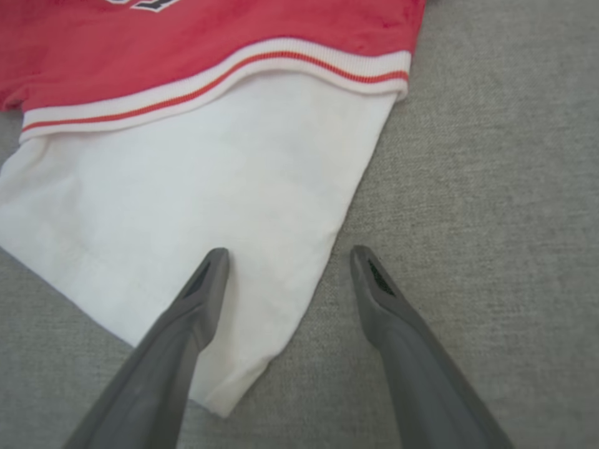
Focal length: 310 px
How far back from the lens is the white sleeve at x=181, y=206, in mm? 114 mm
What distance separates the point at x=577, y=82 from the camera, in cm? 10.2 cm
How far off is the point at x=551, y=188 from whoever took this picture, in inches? 3.5 in
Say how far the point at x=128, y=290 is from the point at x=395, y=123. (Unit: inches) 4.4 in
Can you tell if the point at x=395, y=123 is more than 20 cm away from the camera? no
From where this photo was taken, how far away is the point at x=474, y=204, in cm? 9.3 cm
